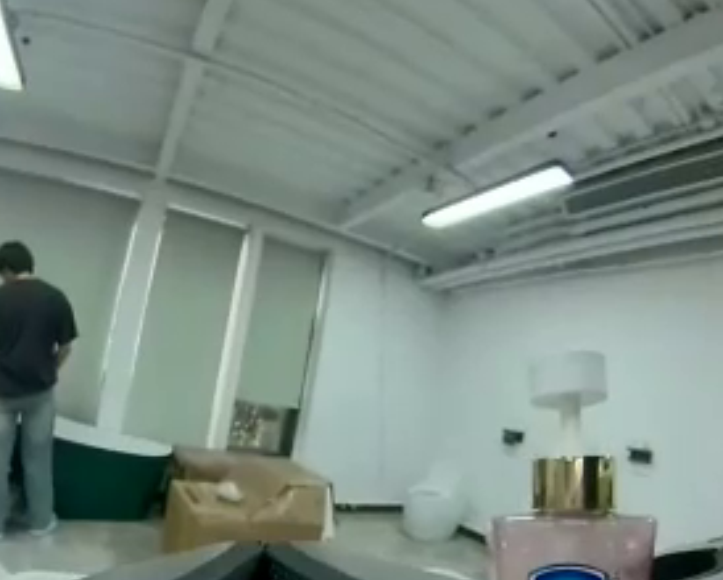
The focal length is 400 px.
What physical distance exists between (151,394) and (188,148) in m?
1.99

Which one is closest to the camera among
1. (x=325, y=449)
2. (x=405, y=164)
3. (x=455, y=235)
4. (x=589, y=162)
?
(x=589, y=162)

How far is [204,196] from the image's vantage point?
326.0 cm

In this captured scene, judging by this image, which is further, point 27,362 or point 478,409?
point 478,409

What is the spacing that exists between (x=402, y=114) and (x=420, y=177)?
1.765ft

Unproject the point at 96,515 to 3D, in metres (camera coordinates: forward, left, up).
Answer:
(1.838, 1.588, -1.403)

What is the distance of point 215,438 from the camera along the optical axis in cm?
297.3

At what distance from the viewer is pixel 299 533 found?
180.1 cm

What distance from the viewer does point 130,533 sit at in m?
1.83

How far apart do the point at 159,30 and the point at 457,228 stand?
2.84 m

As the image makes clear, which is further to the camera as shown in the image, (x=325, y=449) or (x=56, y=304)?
(x=325, y=449)

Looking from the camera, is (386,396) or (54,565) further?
(386,396)

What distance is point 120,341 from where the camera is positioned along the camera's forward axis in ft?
8.64

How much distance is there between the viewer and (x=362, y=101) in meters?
2.34

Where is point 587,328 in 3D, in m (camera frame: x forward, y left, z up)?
(3.204, -1.843, -0.267)

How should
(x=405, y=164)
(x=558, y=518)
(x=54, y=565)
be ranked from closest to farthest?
(x=558, y=518) < (x=54, y=565) < (x=405, y=164)

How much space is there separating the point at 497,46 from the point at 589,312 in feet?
7.34

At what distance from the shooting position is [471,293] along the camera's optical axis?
4.32 meters

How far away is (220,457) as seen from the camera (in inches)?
95.44

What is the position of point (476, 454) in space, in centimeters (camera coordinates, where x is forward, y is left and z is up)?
(362.0, -113.0, -150.5)

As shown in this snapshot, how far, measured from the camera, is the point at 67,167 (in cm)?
262.7

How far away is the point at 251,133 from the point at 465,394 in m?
3.07

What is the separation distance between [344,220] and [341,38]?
1824mm
